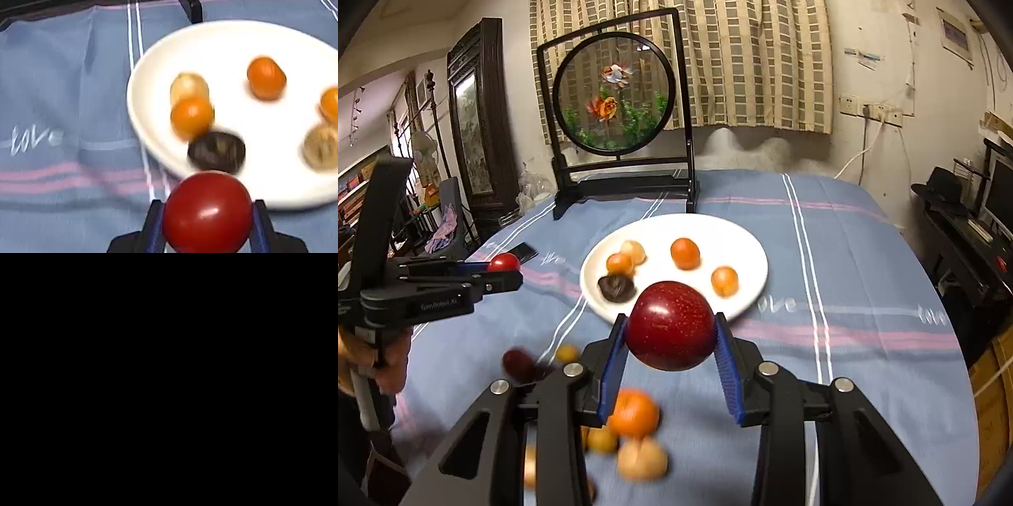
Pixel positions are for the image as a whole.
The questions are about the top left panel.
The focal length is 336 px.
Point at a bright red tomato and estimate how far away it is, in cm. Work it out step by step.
Pixel: (207, 217)
Edges: (162, 217), (252, 217)
Apparent size = 252 - 162 = 90 px
Physical size ≈ 3.0 cm
Depth = focal length * physical size / apparent size = 336 * 3.0 / 90 = 11.2 cm
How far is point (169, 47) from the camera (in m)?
0.360
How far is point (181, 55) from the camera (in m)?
0.366
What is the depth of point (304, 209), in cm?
26.2
